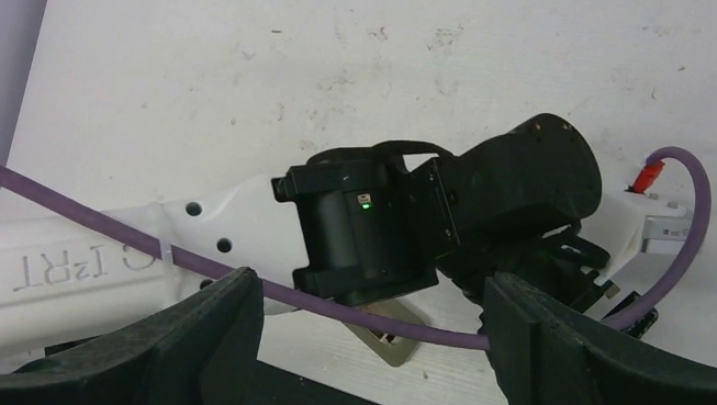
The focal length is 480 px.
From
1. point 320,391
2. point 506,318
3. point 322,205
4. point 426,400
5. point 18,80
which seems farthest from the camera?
point 18,80

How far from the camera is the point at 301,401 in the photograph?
461mm

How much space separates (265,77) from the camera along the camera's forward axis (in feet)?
1.75

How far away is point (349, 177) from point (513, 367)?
0.467 feet

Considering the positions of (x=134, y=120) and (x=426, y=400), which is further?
(x=134, y=120)

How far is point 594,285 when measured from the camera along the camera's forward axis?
27.6 centimetres

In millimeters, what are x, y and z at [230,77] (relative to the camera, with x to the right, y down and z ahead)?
(-145, -142, 552)

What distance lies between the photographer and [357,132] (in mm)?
480

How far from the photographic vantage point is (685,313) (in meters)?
0.35

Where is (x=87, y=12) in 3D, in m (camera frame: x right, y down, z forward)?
(-0.365, -0.256, 0.663)

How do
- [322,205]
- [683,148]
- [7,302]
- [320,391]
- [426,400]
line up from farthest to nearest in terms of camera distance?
[320,391]
[426,400]
[683,148]
[322,205]
[7,302]

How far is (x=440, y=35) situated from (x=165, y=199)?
1.173 feet

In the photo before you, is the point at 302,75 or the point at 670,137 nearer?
the point at 670,137

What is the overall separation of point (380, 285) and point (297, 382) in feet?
0.91

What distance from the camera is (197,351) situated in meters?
0.10

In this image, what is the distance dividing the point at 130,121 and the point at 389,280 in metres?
0.49

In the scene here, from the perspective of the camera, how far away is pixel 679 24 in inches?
14.96

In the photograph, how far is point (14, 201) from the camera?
667 mm

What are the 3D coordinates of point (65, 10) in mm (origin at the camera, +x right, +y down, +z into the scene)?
(-405, -266, 682)

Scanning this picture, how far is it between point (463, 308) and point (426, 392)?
82 millimetres

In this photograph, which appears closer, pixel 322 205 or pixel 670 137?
pixel 322 205

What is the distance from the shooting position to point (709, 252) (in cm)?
34.8

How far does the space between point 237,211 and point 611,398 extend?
0.18 meters
